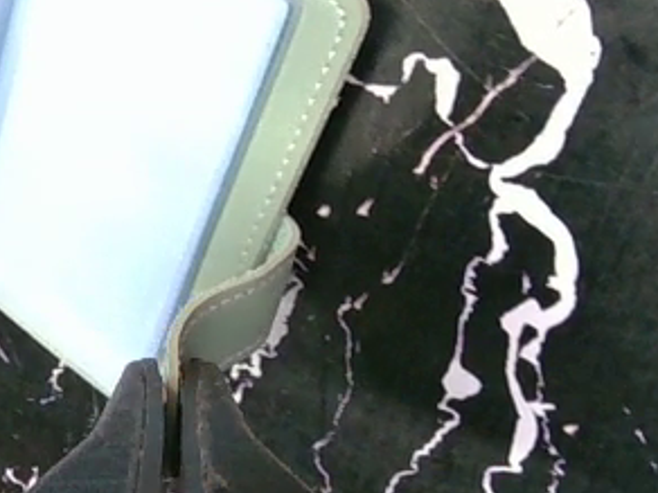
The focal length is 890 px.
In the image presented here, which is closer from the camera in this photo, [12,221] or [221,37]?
[221,37]

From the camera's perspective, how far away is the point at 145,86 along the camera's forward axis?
0.548 feet

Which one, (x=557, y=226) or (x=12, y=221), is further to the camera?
(x=12, y=221)

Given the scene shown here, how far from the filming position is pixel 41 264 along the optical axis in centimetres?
18.9

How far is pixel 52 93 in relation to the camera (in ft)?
0.579

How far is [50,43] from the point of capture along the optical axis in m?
0.174

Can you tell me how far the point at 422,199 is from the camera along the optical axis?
0.171 meters

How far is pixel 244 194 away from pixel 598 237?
6.3 cm

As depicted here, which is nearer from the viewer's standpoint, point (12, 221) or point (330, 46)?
point (330, 46)

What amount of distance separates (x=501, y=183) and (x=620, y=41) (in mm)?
30

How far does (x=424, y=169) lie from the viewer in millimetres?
170

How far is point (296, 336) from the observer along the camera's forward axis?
0.189m

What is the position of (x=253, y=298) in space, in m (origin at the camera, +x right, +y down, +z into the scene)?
(-0.013, 0.009, 0.154)

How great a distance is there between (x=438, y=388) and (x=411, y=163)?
46 millimetres

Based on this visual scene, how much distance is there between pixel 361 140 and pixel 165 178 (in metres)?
0.038

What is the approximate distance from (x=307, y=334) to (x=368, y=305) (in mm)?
15

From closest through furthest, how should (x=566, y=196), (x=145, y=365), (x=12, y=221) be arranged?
(x=145, y=365)
(x=566, y=196)
(x=12, y=221)

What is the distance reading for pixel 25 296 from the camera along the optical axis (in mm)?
194

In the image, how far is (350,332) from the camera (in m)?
0.184

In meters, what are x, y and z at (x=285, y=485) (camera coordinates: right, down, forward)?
(-0.005, 0.025, 0.092)

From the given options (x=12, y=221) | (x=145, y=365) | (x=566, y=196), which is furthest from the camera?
(x=12, y=221)

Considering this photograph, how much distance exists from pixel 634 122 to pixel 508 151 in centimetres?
2.1

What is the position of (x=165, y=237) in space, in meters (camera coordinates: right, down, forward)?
(-0.032, -0.002, 0.173)
